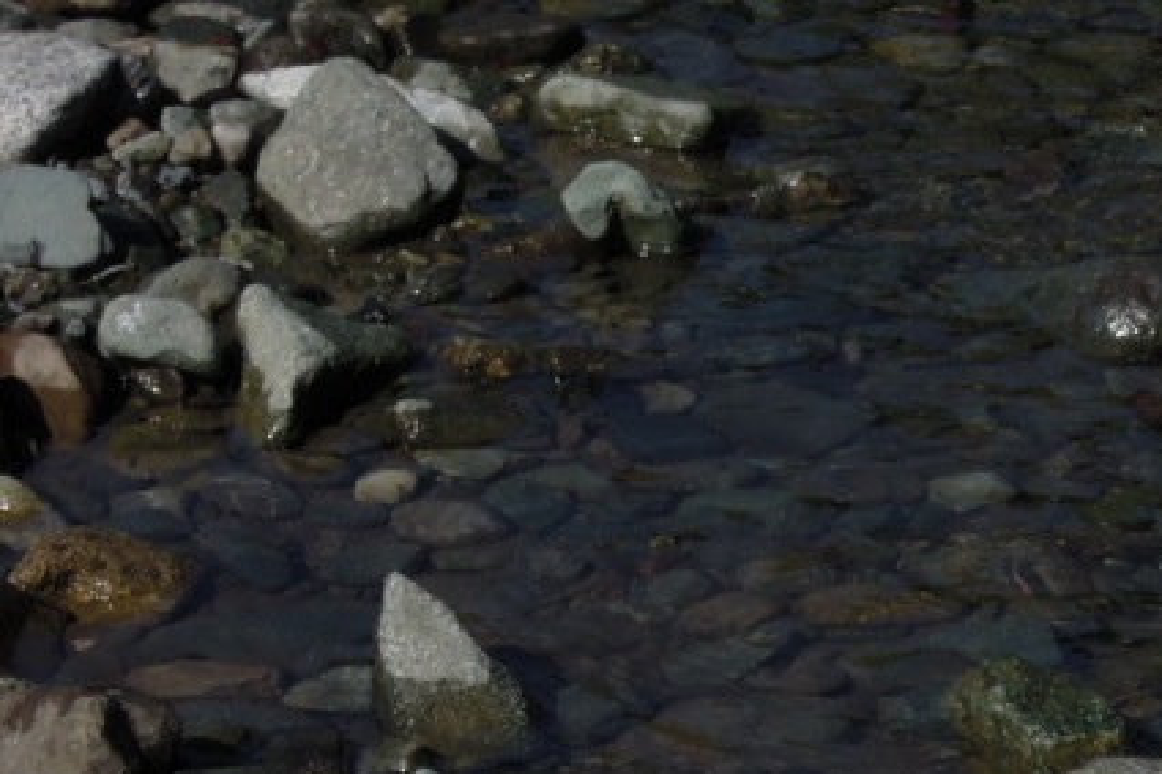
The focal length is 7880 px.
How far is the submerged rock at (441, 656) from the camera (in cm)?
373.9
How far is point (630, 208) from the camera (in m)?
4.420
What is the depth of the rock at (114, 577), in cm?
387.1
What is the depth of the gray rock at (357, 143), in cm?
444.8
